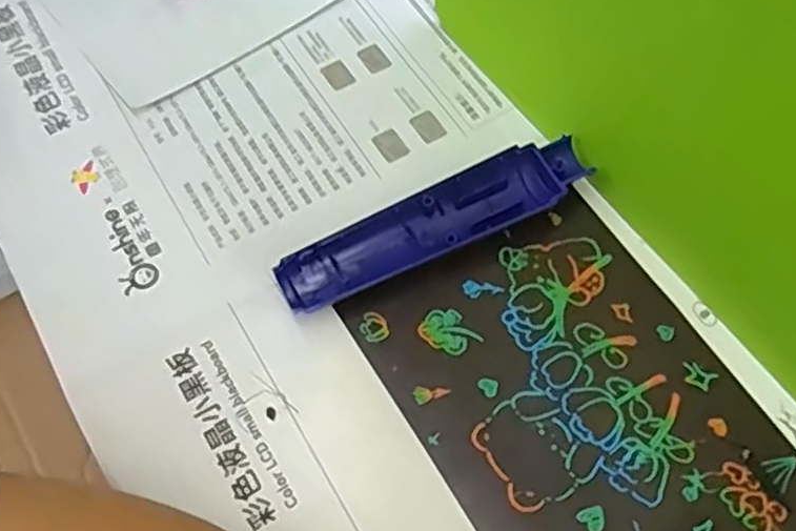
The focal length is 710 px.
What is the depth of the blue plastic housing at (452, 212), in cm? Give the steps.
Opposite edges: (280, 290), (576, 156)
True span ≈ 16.6 cm
Span in the image = √((576 - 280)² + (290 - 156)²) = 325 px
Depth = focal length · true span / span in the image = 710 · 16.6 / 325 = 36.3 cm
